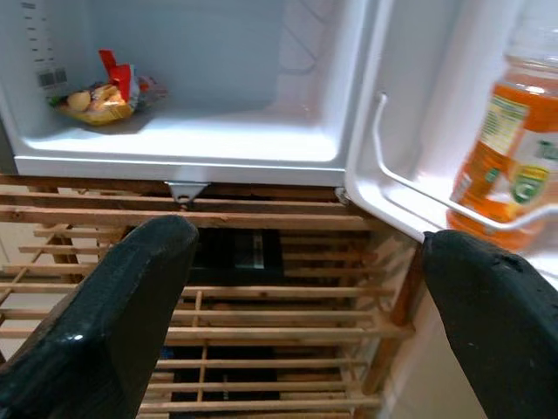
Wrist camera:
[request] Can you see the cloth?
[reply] no
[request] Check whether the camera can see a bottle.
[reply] yes
